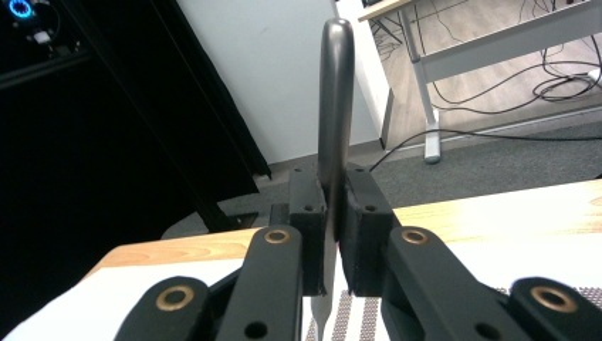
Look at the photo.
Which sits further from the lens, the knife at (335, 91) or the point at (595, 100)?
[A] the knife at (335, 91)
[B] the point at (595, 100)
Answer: B
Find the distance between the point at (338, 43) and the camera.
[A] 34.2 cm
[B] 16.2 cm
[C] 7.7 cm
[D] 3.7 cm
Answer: C
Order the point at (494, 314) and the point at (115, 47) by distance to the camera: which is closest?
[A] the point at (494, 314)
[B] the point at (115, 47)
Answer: A
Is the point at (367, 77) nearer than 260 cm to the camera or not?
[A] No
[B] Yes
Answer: B
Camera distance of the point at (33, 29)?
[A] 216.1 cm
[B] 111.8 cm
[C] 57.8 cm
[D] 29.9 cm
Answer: B
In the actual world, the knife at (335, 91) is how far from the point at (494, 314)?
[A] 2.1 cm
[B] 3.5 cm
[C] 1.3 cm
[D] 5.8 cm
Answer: D
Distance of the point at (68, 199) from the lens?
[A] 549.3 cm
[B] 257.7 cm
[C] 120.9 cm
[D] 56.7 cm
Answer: C
